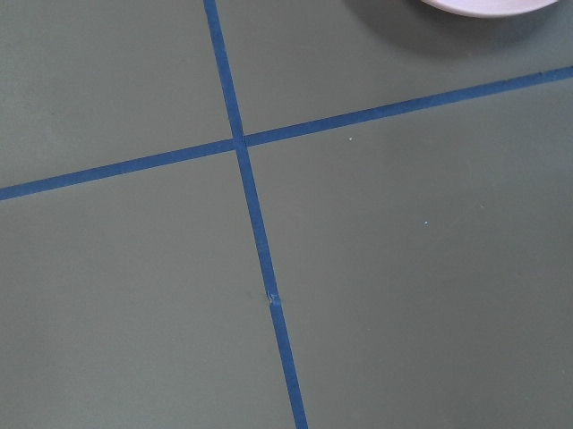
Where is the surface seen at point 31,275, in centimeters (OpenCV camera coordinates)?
(-21.6, 5.0, 35.2)

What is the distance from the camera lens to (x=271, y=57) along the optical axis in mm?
356

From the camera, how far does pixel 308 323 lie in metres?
0.35

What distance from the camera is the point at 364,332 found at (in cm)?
35.5

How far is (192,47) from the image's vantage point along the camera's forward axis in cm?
35.5

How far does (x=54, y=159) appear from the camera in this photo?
0.35 meters

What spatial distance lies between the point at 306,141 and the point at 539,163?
201mm

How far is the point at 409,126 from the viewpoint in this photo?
356 mm

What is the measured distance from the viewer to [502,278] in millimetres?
356

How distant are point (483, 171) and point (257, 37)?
0.23 meters

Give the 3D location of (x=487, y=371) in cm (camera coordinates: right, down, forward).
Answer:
(17.1, 13.2, 35.5)

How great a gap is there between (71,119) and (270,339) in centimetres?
25.3

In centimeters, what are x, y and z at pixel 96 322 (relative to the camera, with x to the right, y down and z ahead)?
(-16.2, 8.9, 35.3)

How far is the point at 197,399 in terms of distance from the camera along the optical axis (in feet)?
1.16

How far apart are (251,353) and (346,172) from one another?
0.573 ft

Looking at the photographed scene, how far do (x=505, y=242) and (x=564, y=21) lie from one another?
199 millimetres

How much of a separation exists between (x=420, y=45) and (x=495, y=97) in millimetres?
79

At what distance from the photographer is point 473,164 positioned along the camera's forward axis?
356 mm
